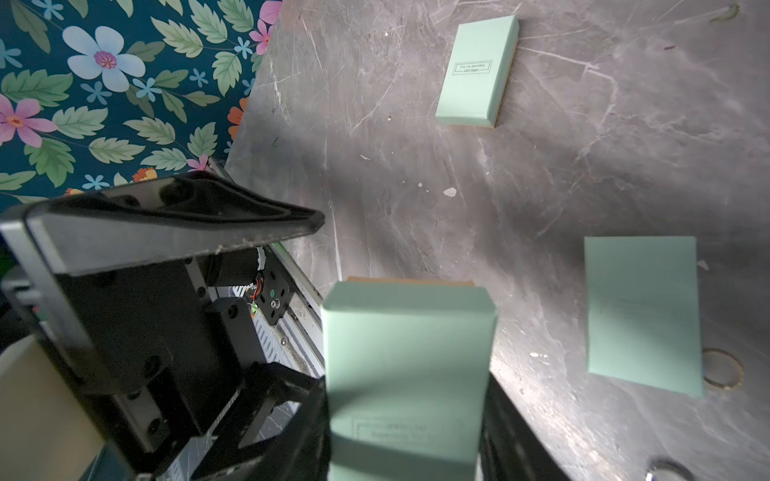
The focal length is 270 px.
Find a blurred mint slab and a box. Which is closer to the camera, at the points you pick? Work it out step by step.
Blurred mint slab: pixel (641, 312), depth ≈ 15.7 cm
Box: pixel (408, 333), depth ≈ 7.9 cm
Comparison: 7.9 < 15.7
Answer: box
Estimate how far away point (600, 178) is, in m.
0.196
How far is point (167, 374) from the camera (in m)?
0.127
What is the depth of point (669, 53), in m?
0.181
